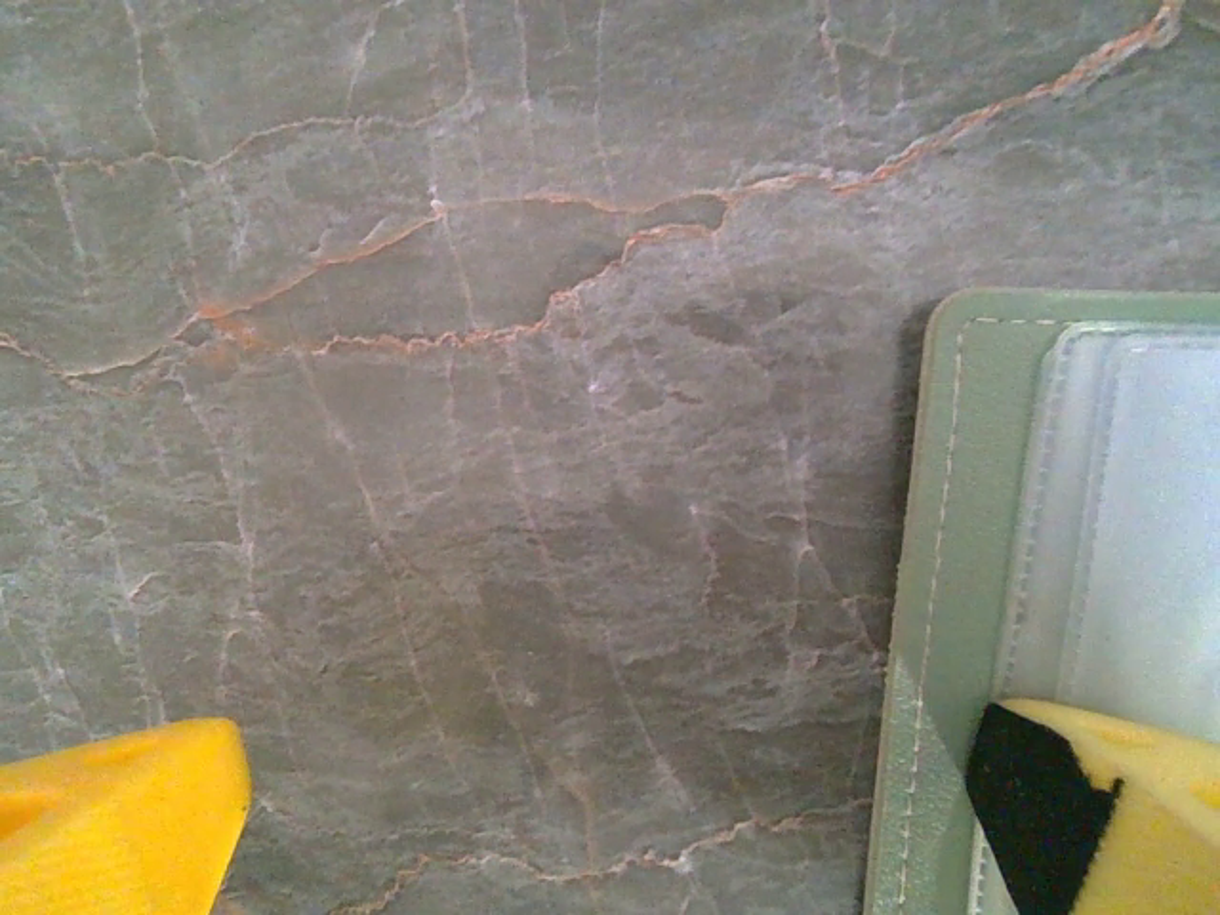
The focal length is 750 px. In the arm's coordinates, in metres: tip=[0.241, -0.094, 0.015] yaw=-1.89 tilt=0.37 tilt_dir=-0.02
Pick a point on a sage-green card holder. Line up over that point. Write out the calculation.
Sage-green card holder: at (1060, 542)
Going straight down, the gripper lands at: (618, 707)
Gap right in the image ≈ 0.054 m
Gap up in the image ≈ 0.024 m
Image right, in the arm's axes = (cos(yaw), sin(yaw)) = (cos(-1.89), sin(-1.89)) = (-0.314, -0.949)
Image up, in the arm's axes = (-sin(yaw), cos(yaw)) = (0.949, -0.314)
Move = gap right × image right + gap up × image up = 0.054 × (-0.314, -0.949) + 0.024 × (0.949, -0.314) = (0.006, -0.059) m
New position = tip + move = (0.241, -0.094) + (0.006, -0.059) = (0.247, -0.153) m
Length of the move = √(0.006² + (-0.059)²) = 0.059 m
Lined up already (within 0.02 m)? 0.059 ≥ 0.02, so no
